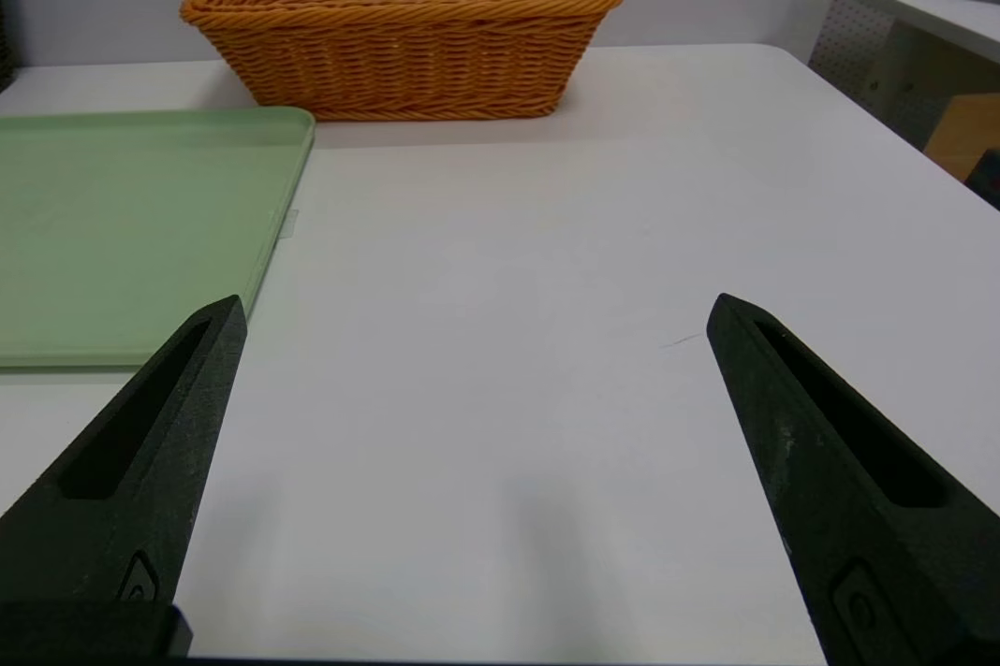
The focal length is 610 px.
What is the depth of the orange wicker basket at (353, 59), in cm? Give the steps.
Real size ~ 24.4 cm
Opposite edges: (226, 59), (578, 59)
Size in the image = 578 - 226 = 352 px
Distance = focal length * real size / size in the image = 610 * 24.4 / 352 = 42.3 cm
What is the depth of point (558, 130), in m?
0.436
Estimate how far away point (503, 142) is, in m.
0.423
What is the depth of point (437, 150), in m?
0.420
